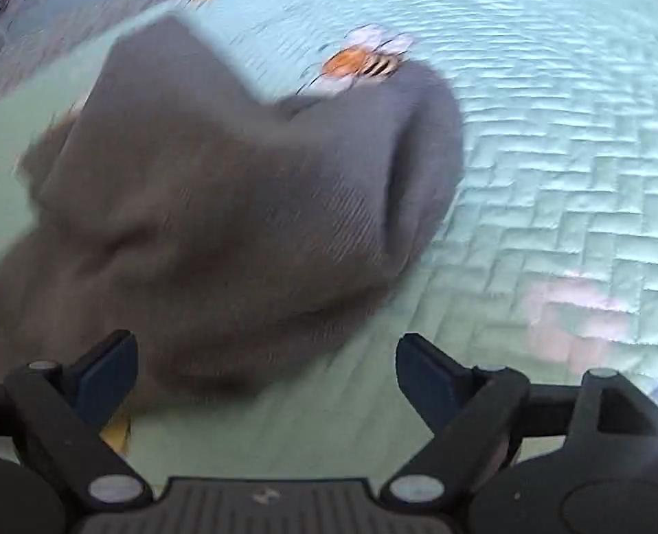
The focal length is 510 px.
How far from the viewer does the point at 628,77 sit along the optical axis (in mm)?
289

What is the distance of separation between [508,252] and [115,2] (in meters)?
1.17

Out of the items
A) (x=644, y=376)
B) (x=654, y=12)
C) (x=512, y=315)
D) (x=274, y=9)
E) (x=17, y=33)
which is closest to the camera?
(x=644, y=376)

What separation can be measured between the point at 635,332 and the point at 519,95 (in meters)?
0.19

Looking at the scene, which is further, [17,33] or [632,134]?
[17,33]

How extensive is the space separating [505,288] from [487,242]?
0.03 metres

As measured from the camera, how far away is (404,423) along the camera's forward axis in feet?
0.63

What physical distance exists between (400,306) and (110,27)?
0.91 meters

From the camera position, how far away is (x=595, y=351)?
18.5 cm

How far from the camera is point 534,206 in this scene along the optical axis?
0.24m

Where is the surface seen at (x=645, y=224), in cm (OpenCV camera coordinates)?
(15.4, -1.7, 21.4)

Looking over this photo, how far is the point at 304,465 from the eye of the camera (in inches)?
7.60

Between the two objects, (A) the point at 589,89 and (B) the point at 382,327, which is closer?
(B) the point at 382,327

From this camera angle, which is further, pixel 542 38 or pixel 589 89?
pixel 542 38

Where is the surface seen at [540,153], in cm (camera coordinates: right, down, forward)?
(12.1, -6.1, 26.7)

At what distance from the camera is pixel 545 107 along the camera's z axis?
0.29m

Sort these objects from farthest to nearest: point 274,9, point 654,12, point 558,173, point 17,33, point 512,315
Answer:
1. point 17,33
2. point 274,9
3. point 654,12
4. point 558,173
5. point 512,315

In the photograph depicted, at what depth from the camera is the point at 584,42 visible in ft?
1.08

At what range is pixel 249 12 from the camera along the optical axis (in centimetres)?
60.5

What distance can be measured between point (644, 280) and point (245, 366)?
181 millimetres

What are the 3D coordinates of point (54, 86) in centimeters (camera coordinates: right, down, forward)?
(-43.3, -28.4, 69.4)

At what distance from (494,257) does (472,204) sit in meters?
0.04

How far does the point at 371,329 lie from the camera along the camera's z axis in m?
0.23
